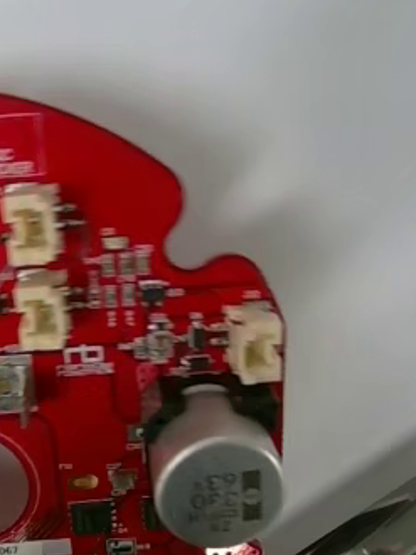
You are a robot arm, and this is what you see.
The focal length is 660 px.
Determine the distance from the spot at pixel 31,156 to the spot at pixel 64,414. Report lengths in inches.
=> Around 1.5 in
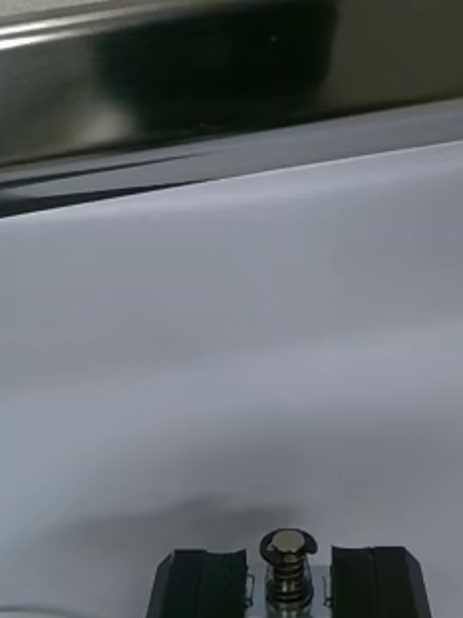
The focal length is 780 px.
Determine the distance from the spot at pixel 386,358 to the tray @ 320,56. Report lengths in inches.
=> Around 2.1 in
